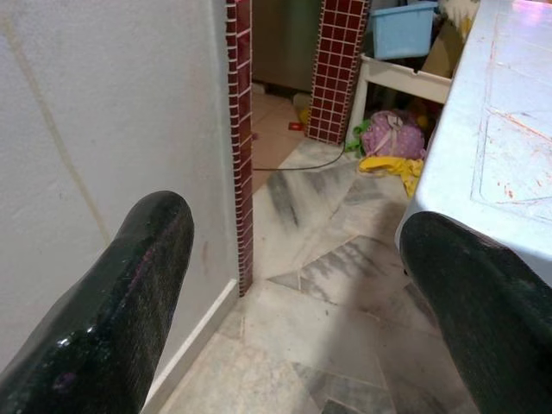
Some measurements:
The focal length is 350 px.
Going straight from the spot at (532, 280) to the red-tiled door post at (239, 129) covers 62.1 cm.
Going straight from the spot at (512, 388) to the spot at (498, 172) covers 22.1 cm.
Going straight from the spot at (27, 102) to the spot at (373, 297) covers 92.6 cm.
